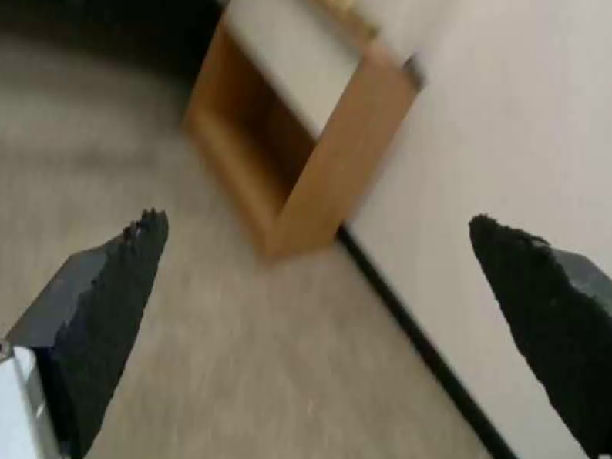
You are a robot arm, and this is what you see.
What's the distance to the spot at pixel (409, 232) from the camera position?
(a) 9046 mm
(b) 4424 mm
(c) 1058 mm
(d) 2163 mm
(c)
How far into the scene is the spot at pixel (175, 220), counting from the camera?
(a) 495 mm
(b) 758 mm
(b)
Looking at this photo, what's the depth of the spot at pixel (415, 16)?
(a) 1751 mm
(b) 1012 mm
(b)
From where this photo was taken, how far away is the spot at pixel (349, 69)?
(a) 450 mm
(b) 697 mm
(b)
